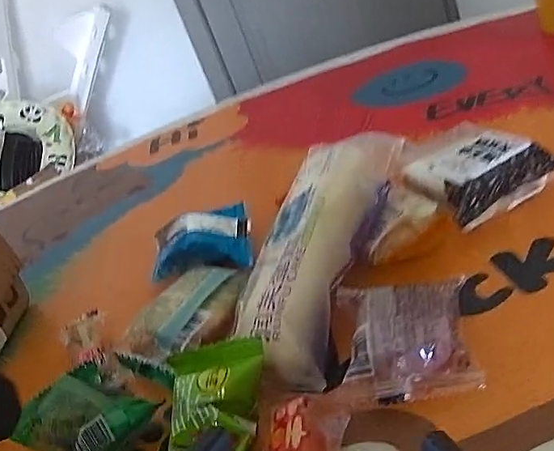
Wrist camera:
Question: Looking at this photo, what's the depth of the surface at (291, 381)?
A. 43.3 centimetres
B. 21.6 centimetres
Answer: B

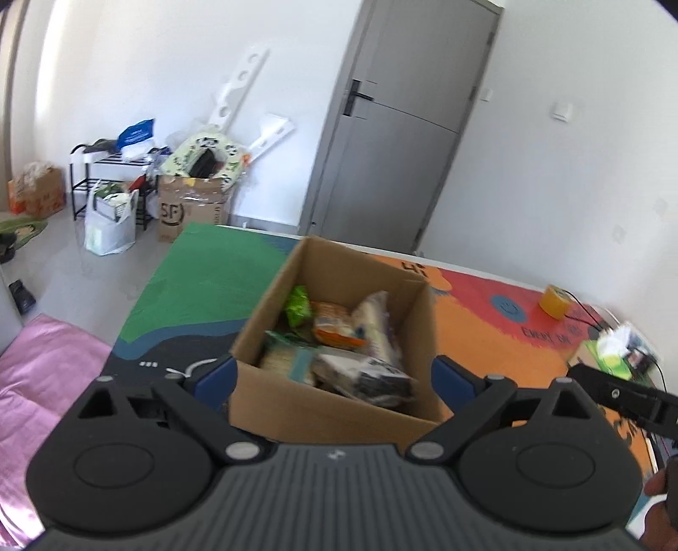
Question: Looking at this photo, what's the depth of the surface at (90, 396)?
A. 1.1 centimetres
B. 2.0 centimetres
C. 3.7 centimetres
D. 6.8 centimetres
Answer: D

